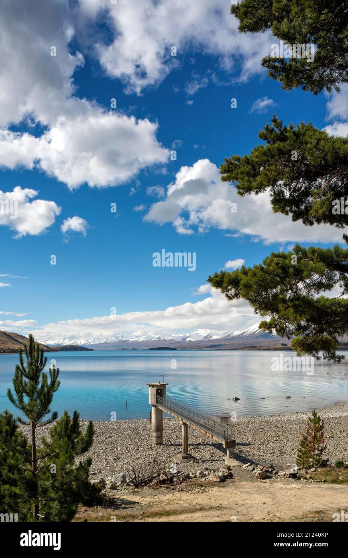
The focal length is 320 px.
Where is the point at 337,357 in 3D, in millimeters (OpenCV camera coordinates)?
(7225, 3488, 14180)

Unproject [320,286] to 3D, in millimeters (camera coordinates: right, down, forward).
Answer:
(5112, 272, 11156)

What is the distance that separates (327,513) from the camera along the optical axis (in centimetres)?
1067

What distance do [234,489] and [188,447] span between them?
14.1 metres

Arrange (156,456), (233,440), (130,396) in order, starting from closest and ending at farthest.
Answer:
1. (233,440)
2. (156,456)
3. (130,396)

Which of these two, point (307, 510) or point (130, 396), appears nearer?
point (307, 510)

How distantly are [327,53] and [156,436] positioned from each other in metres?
30.2

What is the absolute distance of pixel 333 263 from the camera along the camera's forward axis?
1077cm

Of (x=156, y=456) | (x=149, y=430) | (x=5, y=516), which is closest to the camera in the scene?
(x=5, y=516)

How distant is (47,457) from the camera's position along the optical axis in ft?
36.4

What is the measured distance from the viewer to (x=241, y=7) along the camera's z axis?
1179 centimetres

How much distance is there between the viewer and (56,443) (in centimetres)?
1096

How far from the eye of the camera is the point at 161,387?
2955cm

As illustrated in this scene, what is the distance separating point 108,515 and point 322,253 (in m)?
13.1

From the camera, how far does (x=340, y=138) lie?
1085cm

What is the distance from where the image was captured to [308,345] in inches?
508

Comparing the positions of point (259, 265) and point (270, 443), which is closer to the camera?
point (259, 265)

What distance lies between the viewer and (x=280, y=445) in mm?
28953

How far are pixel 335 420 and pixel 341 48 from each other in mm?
42792

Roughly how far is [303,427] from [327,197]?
112ft

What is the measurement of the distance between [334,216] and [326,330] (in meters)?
4.55

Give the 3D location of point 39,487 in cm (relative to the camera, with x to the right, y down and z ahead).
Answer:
(-427, 659, 1016)

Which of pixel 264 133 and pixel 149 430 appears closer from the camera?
pixel 264 133
